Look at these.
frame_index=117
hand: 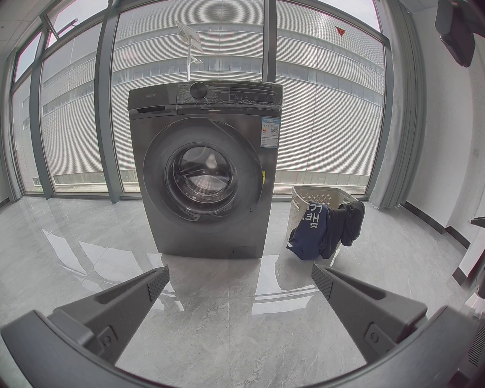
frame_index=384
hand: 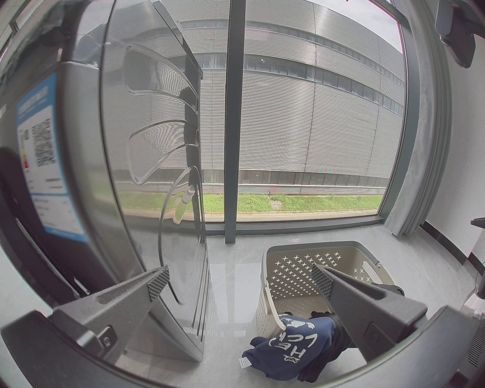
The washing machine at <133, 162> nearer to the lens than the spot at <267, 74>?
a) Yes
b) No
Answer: a
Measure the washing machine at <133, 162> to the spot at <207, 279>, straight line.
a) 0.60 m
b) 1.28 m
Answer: a
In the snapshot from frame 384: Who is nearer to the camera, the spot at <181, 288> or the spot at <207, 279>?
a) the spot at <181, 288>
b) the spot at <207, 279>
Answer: a
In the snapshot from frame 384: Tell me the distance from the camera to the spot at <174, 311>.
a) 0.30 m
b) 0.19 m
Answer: b
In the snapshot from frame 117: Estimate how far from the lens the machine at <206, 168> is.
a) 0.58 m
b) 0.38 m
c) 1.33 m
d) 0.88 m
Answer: a
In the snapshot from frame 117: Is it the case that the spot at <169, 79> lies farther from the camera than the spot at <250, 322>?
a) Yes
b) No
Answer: a
